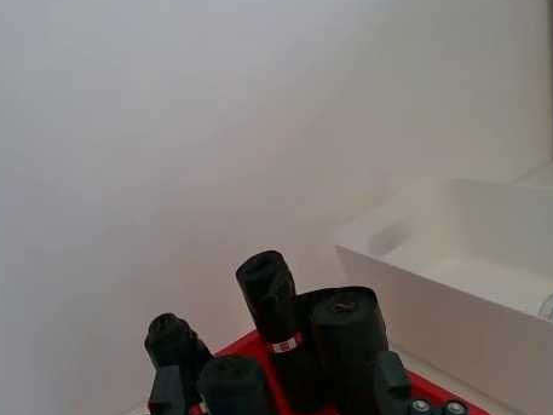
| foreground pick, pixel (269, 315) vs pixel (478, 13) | pixel (269, 315) |
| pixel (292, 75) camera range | 56.7 centimeters |
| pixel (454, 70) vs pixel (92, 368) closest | pixel (92, 368) |
